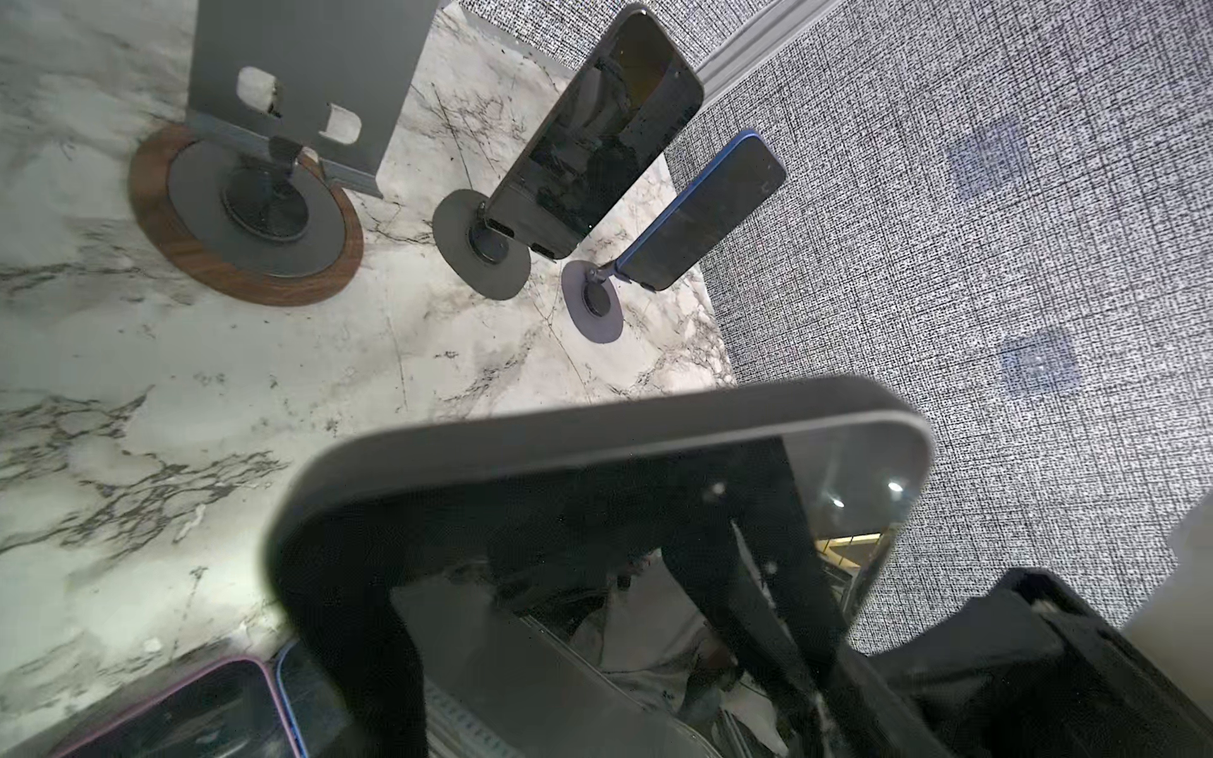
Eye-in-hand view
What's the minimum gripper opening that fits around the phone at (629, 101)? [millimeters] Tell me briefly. About 70 mm.
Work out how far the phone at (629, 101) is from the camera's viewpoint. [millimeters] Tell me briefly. Close to 246 mm.
